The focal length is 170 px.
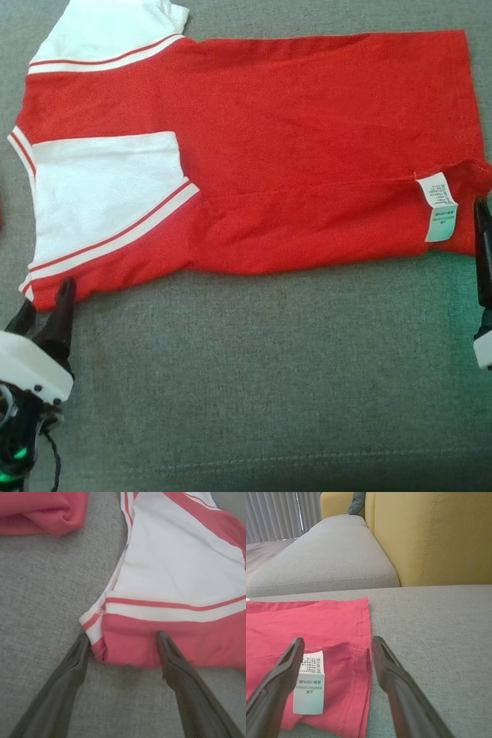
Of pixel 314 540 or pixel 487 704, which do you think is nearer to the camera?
pixel 487 704

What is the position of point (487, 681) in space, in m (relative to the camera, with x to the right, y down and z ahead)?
(0.121, 0.068, 0.189)

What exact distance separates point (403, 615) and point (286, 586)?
42.6 cm

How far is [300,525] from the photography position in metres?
3.273

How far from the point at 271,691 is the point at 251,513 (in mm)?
4199

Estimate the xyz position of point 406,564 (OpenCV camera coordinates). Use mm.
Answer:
(115, -157, 580)

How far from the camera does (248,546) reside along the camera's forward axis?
9.878 feet

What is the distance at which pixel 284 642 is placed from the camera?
218mm

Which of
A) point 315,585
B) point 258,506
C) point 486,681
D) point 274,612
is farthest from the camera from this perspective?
point 258,506

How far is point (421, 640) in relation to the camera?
23.5cm

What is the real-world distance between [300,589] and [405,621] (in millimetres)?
399

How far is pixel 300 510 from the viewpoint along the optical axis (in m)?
3.147

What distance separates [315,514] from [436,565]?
137.62 inches

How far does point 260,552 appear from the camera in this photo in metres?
2.520

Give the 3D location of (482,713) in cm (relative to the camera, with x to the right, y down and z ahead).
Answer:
(10.1, 8.8, 16.1)

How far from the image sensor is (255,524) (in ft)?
10.196

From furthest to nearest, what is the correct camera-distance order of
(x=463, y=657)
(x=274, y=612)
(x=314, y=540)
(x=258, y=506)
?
1. (x=258, y=506)
2. (x=314, y=540)
3. (x=274, y=612)
4. (x=463, y=657)

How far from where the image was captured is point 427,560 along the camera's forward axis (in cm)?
50.3

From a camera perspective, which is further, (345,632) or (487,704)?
(345,632)

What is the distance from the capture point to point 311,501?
10.224 ft

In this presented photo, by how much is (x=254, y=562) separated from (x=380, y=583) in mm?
2179

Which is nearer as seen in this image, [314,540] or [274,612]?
[274,612]

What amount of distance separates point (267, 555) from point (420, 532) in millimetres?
2509
